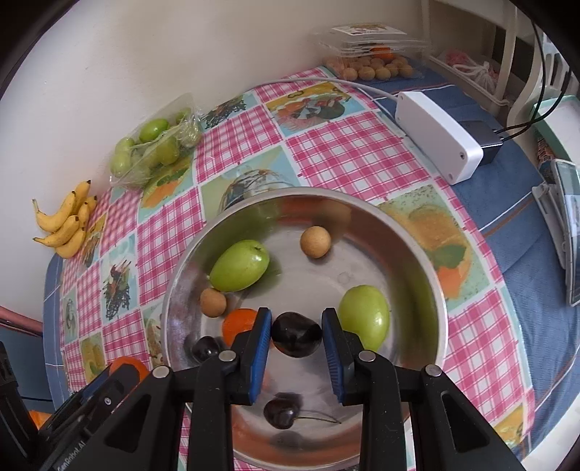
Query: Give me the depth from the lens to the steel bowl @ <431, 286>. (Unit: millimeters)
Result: About 130 mm.
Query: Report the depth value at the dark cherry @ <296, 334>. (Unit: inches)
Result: Somewhere near 4.4 in.
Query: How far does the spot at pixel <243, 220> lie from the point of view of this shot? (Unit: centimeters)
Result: That's 19.5 cm.
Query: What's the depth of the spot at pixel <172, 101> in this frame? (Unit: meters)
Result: The camera is 0.292 m from the spot at pixel <172, 101>.
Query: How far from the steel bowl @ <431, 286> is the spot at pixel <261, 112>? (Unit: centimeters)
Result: My estimate is 32.2 cm.
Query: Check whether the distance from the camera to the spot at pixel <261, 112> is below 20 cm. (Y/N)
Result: N
